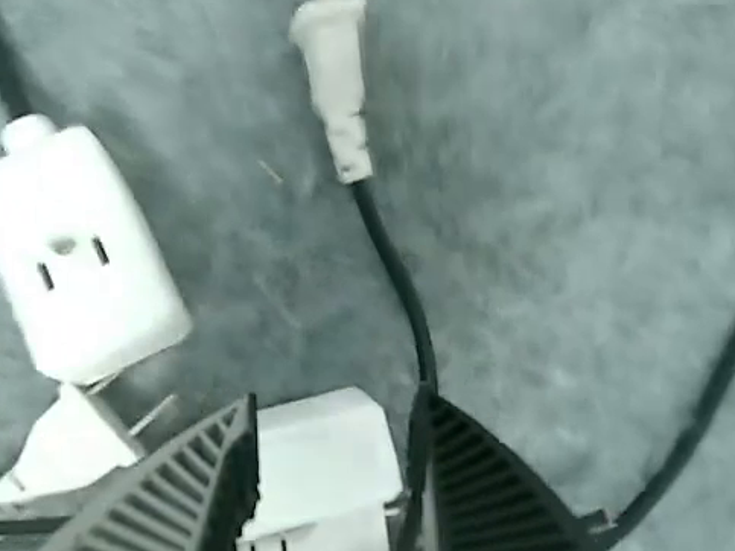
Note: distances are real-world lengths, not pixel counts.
### Estimate the distance that separates the spot at <315, 315> and the spot at <344, 439>. Round it.
4 cm

### Distance of the spot at <315, 315> from the lens? Round it.
19 cm

### I'd like to know the distance between the spot at <548, 119> and the spot at <352, 334>. Round it.
8 cm

### Could you estimate how far the spot at <352, 334> is from the camera? Round it.
19 cm

### For this image, is the spot at <344, 439> less than 7 cm away from the camera? Return a boolean.
False

### Length of the straight line joining the spot at <370, 119> and the spot at <457, 248>? Round it.
4 cm

